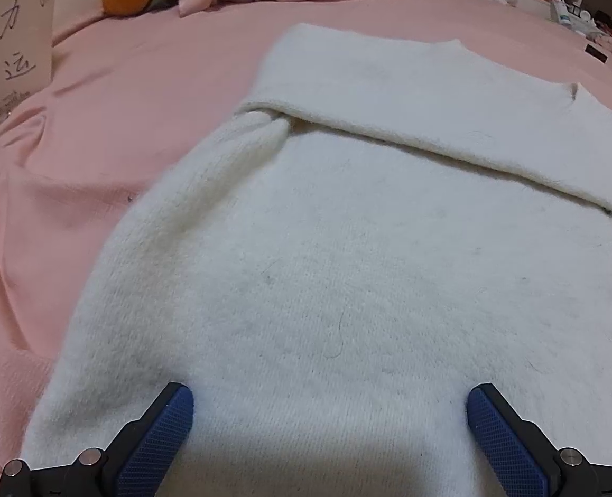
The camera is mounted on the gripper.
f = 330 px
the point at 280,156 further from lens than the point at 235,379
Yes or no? yes
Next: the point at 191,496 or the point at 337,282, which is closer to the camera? the point at 191,496
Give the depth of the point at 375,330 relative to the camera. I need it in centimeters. 10.3 centimeters
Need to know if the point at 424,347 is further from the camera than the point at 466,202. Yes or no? no
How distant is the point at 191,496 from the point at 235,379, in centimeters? 4.2 centimeters
